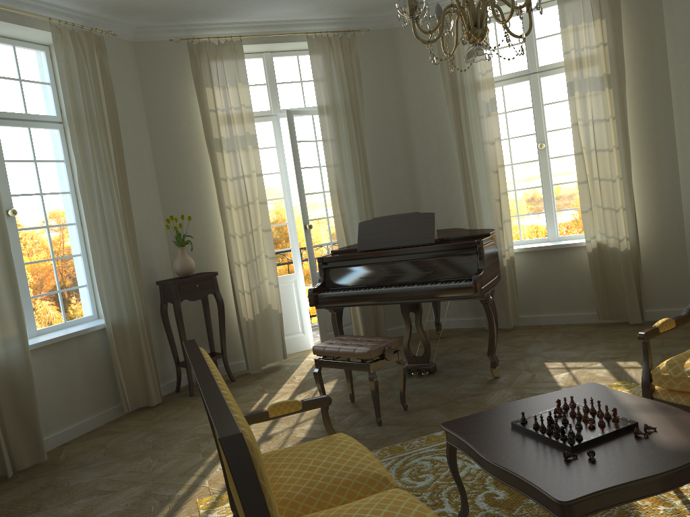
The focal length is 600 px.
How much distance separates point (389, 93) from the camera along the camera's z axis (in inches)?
268

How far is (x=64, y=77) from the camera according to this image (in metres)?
4.97

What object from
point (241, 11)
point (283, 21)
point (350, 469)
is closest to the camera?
point (350, 469)

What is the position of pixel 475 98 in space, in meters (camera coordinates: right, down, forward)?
(1.37, -1.68, 6.28)

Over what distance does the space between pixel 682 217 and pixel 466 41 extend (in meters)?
4.24

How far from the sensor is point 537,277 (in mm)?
6441

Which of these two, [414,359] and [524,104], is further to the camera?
[524,104]

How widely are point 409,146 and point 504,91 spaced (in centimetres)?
120

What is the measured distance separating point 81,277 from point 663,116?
5695 mm

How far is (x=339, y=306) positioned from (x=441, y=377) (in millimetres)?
1063

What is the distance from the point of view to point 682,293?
584 centimetres

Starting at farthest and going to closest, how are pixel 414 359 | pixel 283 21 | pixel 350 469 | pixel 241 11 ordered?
pixel 283 21, pixel 241 11, pixel 414 359, pixel 350 469

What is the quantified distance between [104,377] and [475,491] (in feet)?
11.6

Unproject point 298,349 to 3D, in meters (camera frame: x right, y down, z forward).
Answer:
(-0.54, 1.05, 6.88)

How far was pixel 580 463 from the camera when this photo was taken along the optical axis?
221 cm

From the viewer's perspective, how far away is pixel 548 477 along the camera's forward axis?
214 cm

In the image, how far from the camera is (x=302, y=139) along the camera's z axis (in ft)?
21.6

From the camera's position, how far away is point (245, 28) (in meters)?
6.21

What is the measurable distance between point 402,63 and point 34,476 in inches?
211

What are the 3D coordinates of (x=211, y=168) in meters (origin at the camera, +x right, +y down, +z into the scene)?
(-1.34, -0.91, 6.02)

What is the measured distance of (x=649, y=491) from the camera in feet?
6.78

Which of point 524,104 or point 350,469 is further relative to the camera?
point 524,104
